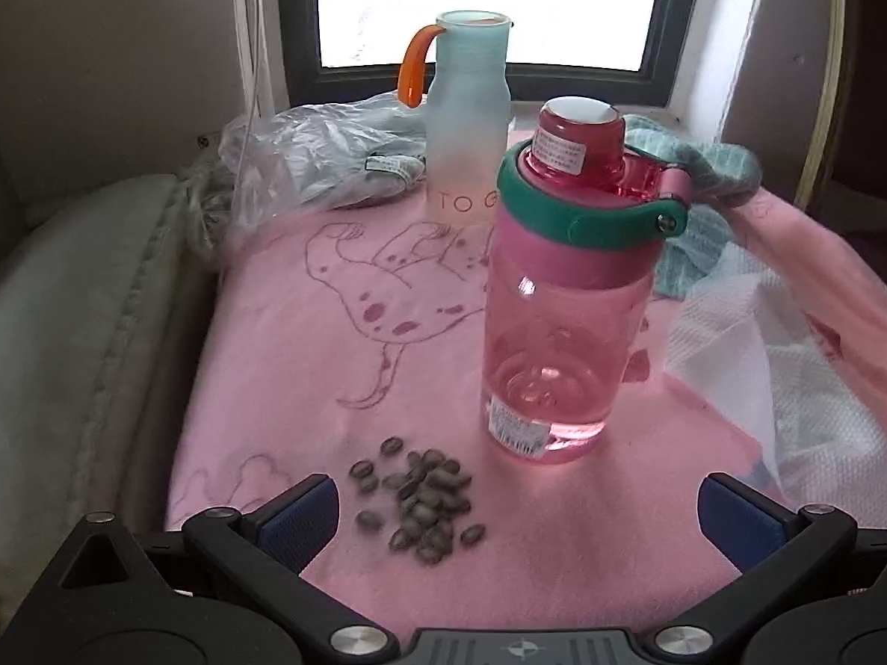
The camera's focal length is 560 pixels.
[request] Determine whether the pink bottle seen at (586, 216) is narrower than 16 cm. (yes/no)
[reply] Yes
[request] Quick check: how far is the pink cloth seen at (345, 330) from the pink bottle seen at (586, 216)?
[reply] Around 22.1 cm, point to point.
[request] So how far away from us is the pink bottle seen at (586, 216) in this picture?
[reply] Somewhere near 18.4 cm.
